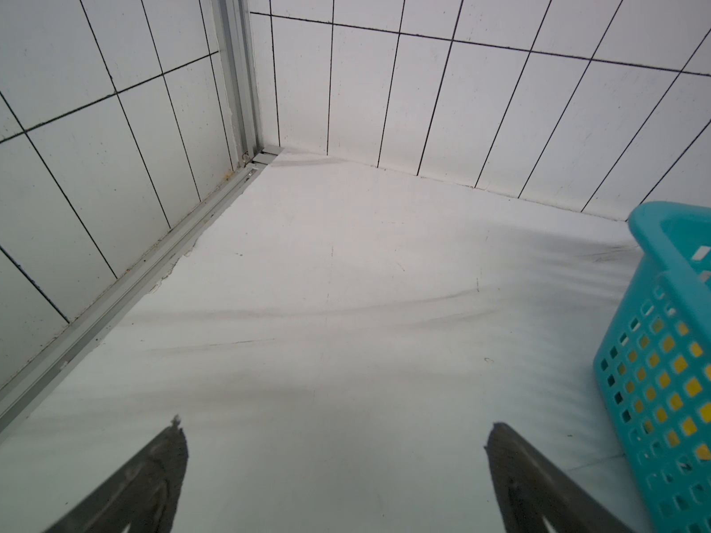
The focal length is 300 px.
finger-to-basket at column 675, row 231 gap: 21.4cm
